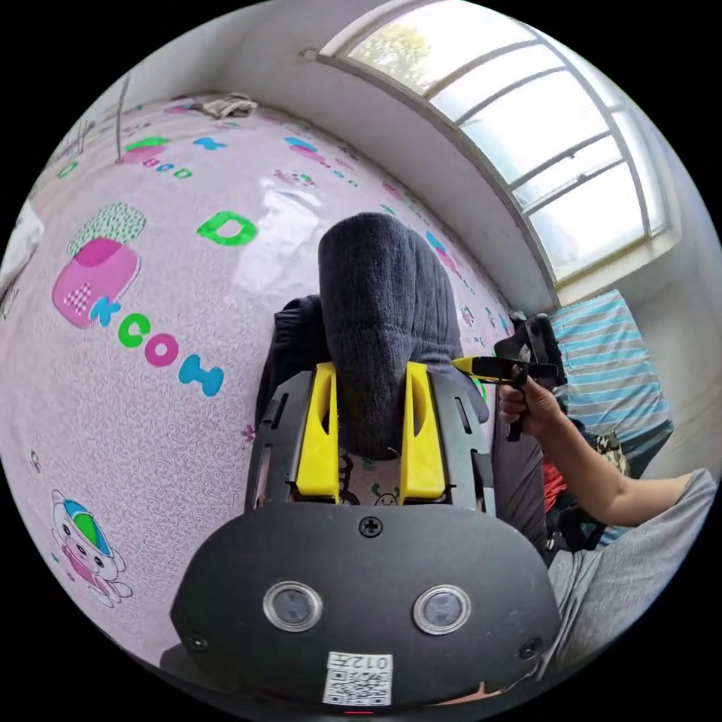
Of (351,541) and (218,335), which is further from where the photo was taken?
(218,335)

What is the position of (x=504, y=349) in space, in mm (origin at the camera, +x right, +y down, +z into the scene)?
(592, -77, 785)

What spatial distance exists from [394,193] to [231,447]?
1137 mm

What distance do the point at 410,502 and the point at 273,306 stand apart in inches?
10.86

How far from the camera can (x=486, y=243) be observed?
1175mm

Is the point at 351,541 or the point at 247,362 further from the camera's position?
the point at 247,362

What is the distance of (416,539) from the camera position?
4.3 cm

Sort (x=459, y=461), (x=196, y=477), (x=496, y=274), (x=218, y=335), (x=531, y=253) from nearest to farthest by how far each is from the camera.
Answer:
1. (x=459, y=461)
2. (x=196, y=477)
3. (x=218, y=335)
4. (x=531, y=253)
5. (x=496, y=274)

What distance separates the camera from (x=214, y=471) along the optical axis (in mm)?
162

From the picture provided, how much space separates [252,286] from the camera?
0.830ft

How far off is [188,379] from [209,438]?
0.208 ft

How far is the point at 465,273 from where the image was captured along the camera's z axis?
3.135 feet

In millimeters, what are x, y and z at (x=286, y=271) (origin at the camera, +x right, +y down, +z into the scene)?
(-120, -149, 297)

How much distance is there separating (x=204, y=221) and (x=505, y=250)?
167.2 cm

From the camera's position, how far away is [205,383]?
0.18 metres

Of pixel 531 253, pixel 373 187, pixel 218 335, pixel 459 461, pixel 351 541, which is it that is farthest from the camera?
pixel 531 253

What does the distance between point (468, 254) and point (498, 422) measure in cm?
119.1

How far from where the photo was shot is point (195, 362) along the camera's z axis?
0.597 feet

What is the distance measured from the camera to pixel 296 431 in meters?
0.08

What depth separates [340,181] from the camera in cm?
53.4

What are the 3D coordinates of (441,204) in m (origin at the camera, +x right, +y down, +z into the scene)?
(0.478, -1.010, 1.034)

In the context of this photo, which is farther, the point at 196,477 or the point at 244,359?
the point at 244,359

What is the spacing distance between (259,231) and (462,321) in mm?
642
